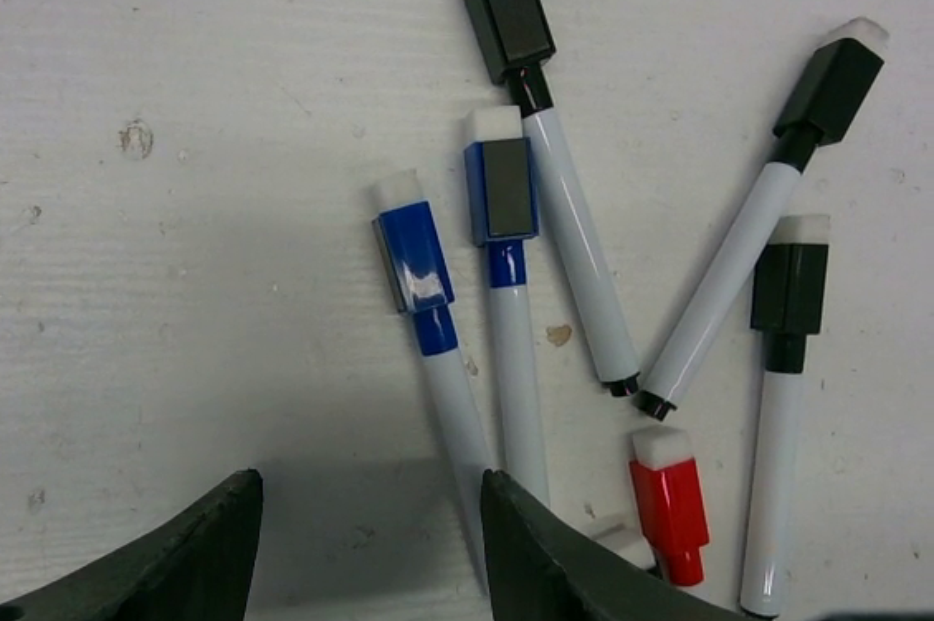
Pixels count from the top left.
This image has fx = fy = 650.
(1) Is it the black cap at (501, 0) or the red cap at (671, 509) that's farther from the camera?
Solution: The farther one is the red cap.
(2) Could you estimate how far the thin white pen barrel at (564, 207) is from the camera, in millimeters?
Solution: The depth is 150 millimeters.
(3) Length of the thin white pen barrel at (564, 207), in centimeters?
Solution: close to 6.6 centimeters
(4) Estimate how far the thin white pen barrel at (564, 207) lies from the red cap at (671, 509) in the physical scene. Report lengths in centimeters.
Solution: Approximately 7.9 centimeters.
